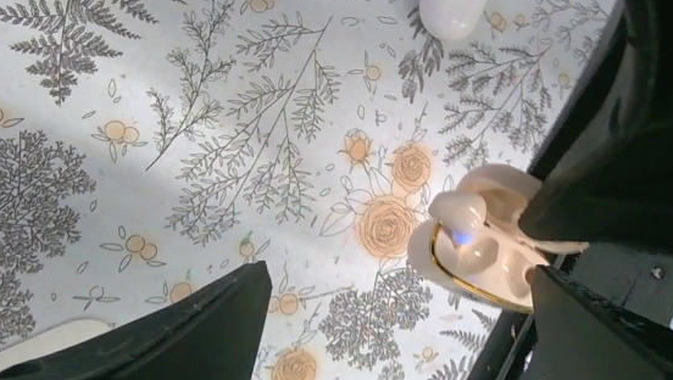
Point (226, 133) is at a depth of 30.9cm.
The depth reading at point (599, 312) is 9.8cm.
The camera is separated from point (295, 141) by 32.0cm.
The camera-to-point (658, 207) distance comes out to 12.3cm.
